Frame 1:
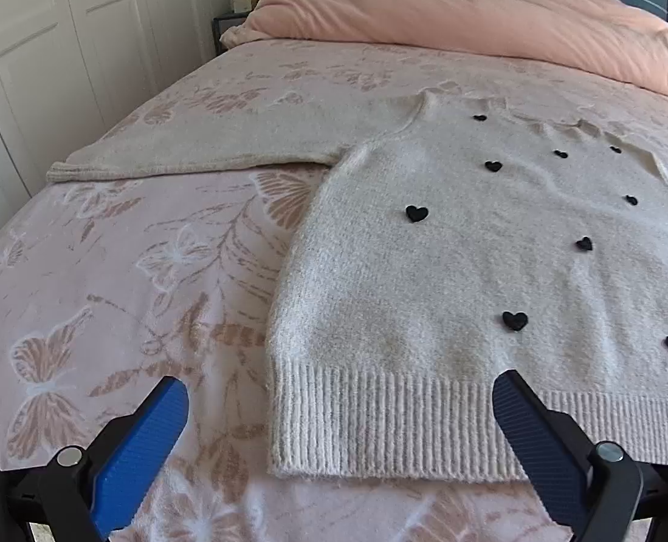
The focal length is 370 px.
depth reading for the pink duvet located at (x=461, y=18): 71.6 cm
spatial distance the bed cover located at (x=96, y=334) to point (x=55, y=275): 10.2 cm
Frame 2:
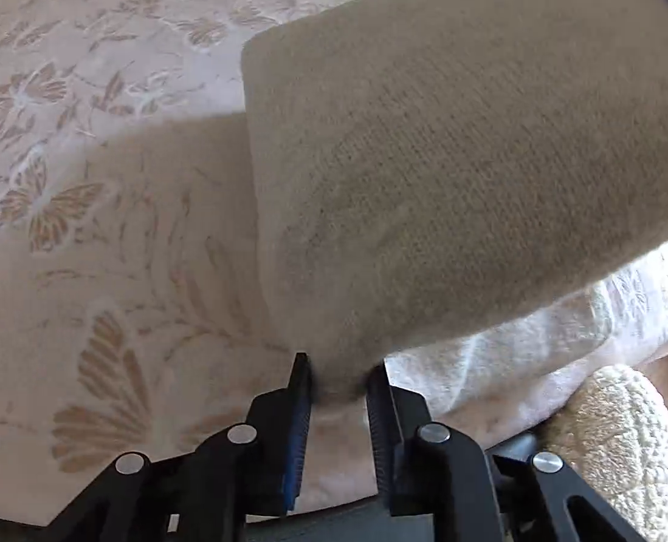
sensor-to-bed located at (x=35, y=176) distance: 22.4 cm
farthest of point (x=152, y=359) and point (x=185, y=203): point (x=185, y=203)
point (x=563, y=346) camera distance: 21.9 cm
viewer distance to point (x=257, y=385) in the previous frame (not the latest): 21.3 cm
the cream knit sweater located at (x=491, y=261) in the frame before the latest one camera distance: 28.1 cm
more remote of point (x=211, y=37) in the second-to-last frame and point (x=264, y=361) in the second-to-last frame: point (x=211, y=37) in the second-to-last frame
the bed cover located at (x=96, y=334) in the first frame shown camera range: 23.7 cm
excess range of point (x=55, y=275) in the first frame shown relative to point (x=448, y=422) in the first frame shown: 8.5 cm
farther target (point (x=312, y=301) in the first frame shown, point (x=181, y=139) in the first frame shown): point (x=181, y=139) in the first frame shown
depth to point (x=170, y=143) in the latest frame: 26.9 cm
